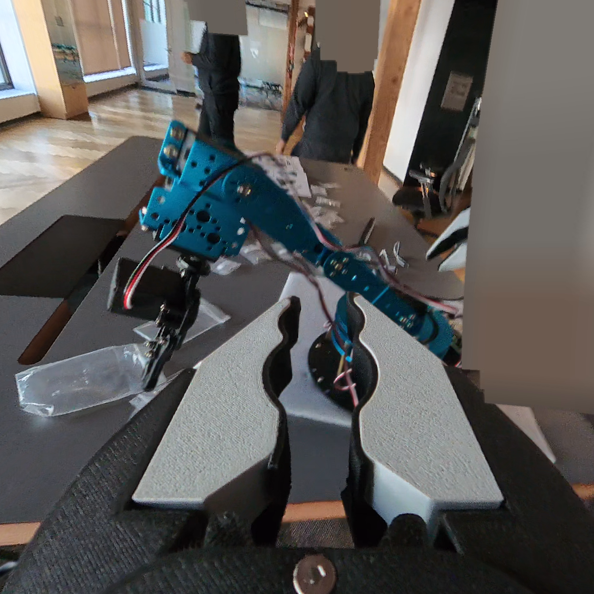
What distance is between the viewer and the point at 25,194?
3.425 metres

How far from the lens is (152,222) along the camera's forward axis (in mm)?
214

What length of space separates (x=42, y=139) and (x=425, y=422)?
614.2 cm

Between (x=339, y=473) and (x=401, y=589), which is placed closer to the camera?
(x=401, y=589)

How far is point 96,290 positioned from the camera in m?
0.478

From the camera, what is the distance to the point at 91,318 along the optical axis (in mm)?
429

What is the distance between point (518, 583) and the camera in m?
0.045

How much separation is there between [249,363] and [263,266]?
49.6 centimetres

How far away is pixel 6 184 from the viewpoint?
3.542m

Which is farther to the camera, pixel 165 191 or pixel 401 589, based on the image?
pixel 165 191

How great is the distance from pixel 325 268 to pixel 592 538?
217 millimetres

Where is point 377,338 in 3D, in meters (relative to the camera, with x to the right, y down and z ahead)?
(0.025, 0.013, 0.104)

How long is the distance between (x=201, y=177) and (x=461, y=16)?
6010 mm

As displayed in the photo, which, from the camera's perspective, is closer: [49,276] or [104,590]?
[104,590]

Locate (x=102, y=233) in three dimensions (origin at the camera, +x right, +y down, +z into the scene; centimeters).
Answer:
(-31.1, -9.8, 61.8)

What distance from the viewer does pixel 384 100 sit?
2.908 m

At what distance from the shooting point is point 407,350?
9.7 cm

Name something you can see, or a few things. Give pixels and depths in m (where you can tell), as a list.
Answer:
- wooden post (402, 44): 2.727 m
- clear bag (78, 383)
